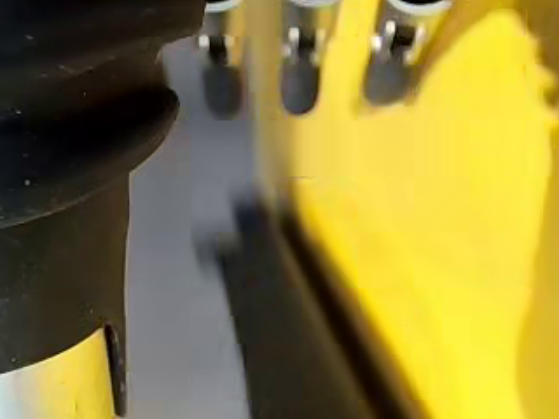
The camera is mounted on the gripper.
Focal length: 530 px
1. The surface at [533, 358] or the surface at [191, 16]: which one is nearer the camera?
The surface at [191, 16]
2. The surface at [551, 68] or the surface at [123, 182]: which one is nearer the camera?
The surface at [123, 182]
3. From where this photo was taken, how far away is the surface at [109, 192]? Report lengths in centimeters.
Roughly 7.2 cm
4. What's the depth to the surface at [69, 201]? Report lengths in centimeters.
Roughly 6.3 cm
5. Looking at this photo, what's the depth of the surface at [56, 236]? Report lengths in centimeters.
Roughly 6.8 cm
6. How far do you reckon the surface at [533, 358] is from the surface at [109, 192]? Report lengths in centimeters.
Roughly 17.4 cm
